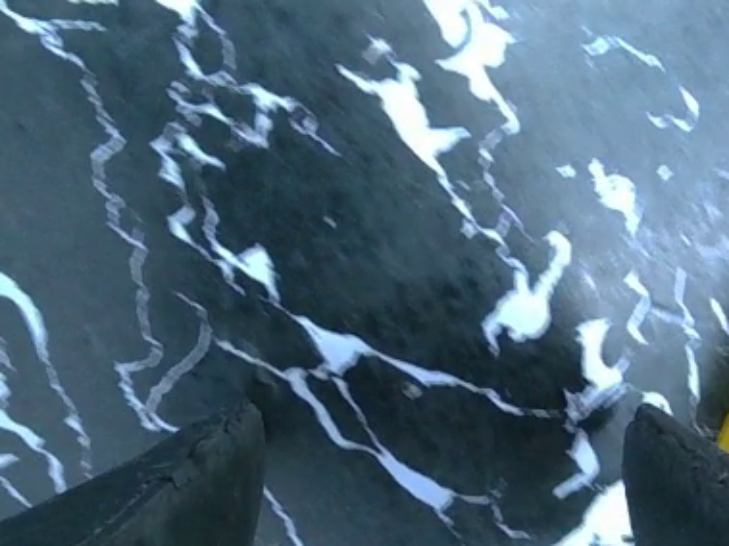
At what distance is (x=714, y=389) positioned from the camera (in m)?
0.154

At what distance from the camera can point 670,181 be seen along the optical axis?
144mm

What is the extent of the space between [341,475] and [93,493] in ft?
0.208

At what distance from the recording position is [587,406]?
0.505 feet

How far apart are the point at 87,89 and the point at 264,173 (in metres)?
0.030

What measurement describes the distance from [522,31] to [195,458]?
0.277 feet

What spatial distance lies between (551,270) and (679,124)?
0.034 m

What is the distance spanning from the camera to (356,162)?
0.467 feet

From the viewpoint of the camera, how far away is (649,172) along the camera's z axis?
143 millimetres

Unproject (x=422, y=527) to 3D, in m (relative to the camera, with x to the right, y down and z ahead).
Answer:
(0.012, 0.050, 0.160)

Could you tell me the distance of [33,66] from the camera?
138 mm

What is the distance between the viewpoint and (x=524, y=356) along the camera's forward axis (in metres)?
0.151

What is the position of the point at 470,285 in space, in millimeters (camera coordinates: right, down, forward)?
(19, 2, 148)

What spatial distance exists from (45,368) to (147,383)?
0.057 ft

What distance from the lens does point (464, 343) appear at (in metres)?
0.150

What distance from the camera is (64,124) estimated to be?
0.461 feet

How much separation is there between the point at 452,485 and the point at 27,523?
85mm

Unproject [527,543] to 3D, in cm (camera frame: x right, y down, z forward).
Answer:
(3.3, 5.4, 16.1)
